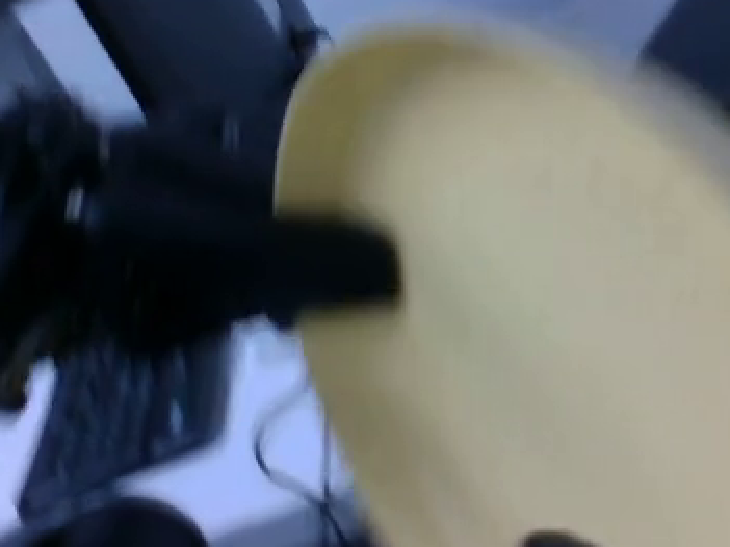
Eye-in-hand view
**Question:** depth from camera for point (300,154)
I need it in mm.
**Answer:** 291 millimeters.

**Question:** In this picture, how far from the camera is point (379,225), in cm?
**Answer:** 30.5 centimeters.

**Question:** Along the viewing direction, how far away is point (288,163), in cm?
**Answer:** 29.2 centimeters.

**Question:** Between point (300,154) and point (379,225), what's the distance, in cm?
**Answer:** 2.8 centimeters.

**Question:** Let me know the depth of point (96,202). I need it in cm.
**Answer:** 30.6 centimeters.

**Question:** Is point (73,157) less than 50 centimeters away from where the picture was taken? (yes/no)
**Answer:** Yes.

